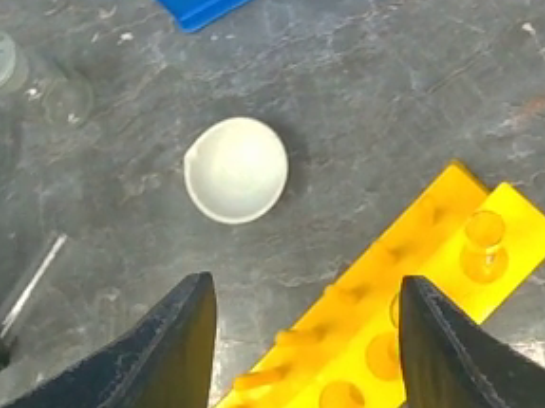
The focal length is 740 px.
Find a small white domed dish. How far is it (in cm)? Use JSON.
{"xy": [236, 166], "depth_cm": 46.4}
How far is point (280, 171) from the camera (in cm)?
45.0
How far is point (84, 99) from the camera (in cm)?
50.2
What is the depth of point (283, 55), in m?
0.48
